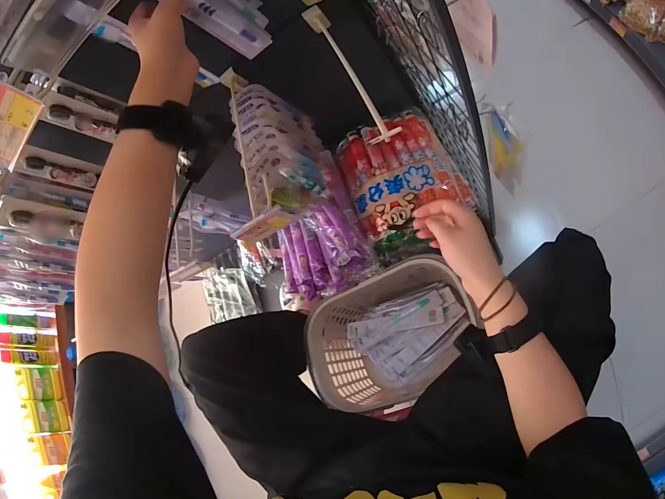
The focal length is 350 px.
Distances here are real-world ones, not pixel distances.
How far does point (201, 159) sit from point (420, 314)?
0.60 m

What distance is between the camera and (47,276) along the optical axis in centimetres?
43.5

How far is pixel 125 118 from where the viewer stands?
9.54 inches

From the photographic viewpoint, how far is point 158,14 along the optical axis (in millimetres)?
226

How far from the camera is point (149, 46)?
233 mm

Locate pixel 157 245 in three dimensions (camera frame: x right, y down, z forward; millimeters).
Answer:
(-143, -2, 259)

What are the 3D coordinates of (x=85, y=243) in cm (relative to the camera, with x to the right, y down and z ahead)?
(-19.6, -0.3, 22.5)

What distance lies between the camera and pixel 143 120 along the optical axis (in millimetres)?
244

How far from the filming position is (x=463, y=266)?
0.35 meters

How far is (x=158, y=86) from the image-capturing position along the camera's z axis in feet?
0.78

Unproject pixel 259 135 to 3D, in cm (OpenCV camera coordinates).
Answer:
(-10.2, -16.2, 46.3)

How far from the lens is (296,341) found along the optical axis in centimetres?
76.1

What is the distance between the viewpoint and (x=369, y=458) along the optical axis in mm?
398
